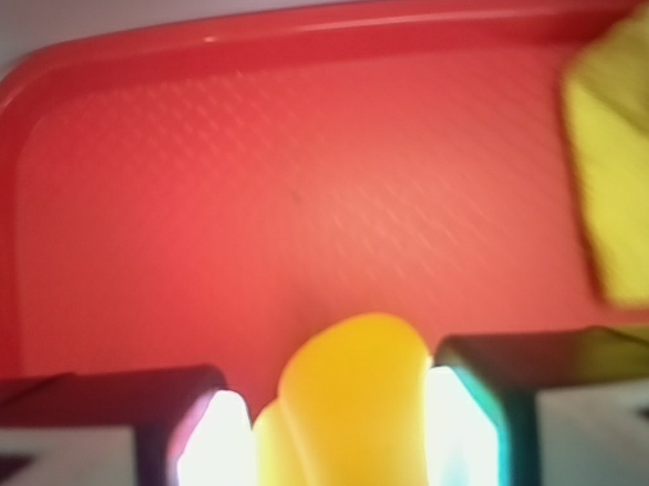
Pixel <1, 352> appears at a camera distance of 0.173 meters.
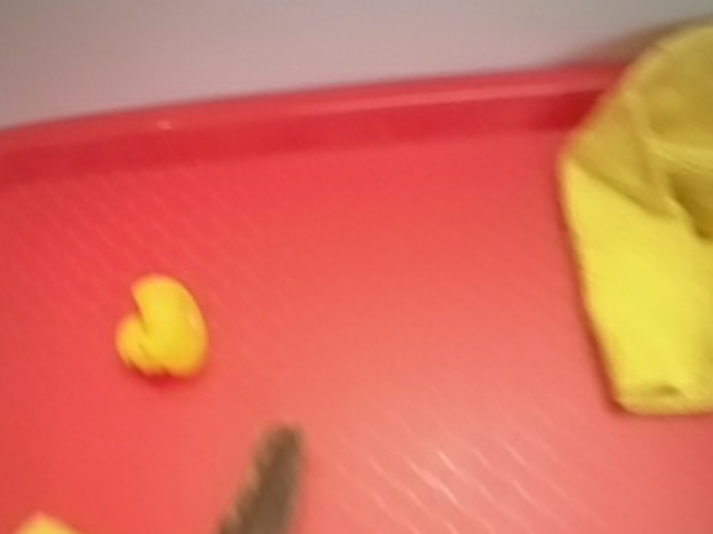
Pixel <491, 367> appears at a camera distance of 0.257 meters.
